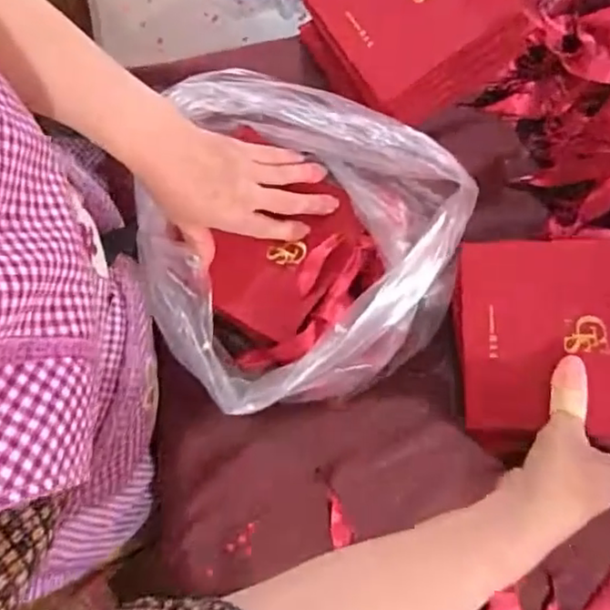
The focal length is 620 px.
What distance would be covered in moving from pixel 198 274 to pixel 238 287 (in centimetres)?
5.9

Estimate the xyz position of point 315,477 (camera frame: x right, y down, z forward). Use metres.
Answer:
(0.010, 0.135, 0.544)

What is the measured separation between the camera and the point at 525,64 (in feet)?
1.82

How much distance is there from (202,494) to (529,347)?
0.29m

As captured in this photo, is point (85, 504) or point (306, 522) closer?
point (85, 504)

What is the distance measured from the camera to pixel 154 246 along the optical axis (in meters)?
0.48

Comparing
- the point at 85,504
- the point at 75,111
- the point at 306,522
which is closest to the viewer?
the point at 75,111

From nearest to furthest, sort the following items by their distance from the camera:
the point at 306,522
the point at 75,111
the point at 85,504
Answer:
1. the point at 75,111
2. the point at 85,504
3. the point at 306,522

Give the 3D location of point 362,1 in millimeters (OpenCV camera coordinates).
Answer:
(51, -270, 509)

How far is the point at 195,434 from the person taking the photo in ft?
1.85

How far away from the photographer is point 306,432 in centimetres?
55.6

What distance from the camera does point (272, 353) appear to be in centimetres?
49.4

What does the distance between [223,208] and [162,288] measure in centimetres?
7.4

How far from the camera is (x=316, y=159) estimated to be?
53.3cm

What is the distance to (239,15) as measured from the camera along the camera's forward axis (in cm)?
60.4

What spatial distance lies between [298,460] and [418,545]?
0.17 meters

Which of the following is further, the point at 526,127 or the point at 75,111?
the point at 526,127

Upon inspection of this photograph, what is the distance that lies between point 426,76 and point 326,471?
13.59 inches

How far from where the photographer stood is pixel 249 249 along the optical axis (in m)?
0.53

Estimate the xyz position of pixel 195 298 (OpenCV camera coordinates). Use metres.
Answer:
(-0.080, -0.009, 0.468)

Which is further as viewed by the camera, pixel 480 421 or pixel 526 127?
pixel 526 127

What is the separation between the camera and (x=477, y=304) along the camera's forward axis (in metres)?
0.49

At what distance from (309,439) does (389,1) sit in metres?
0.38
